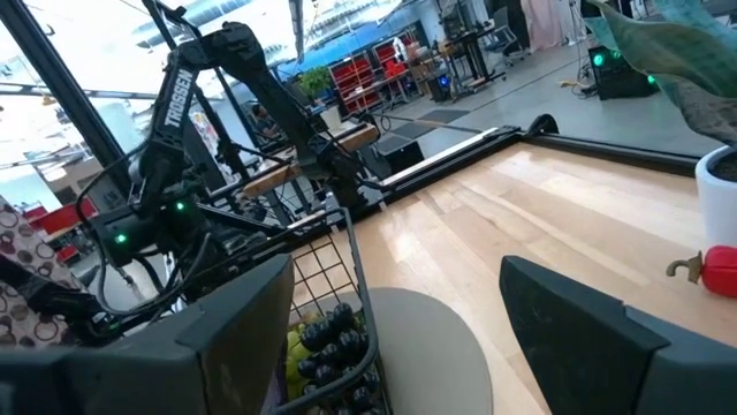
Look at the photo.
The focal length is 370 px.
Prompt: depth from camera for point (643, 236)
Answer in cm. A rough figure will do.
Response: Seen from the camera, point (643, 236) lies at a depth of 37 cm.

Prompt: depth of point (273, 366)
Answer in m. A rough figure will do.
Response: In camera coordinates, point (273, 366) has a depth of 0.09 m.

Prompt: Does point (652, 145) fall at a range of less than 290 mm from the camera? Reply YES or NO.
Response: NO

